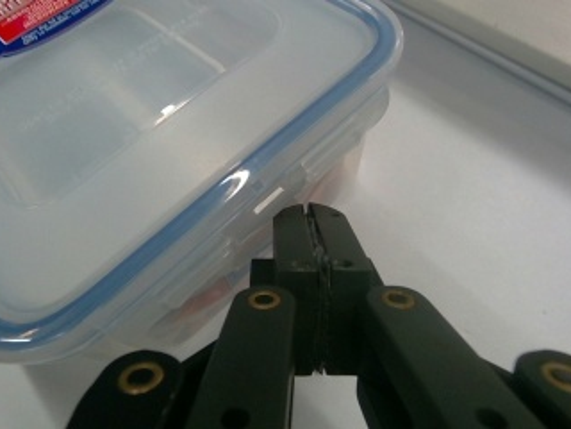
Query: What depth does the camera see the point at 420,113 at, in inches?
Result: about 6.9 inches
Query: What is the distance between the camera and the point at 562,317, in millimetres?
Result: about 131 millimetres
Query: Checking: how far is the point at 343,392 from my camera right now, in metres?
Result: about 0.125 metres
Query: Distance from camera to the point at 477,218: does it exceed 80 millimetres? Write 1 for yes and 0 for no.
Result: 1
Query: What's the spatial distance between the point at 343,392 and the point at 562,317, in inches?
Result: about 3.1 inches
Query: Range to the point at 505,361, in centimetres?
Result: about 12.6 centimetres
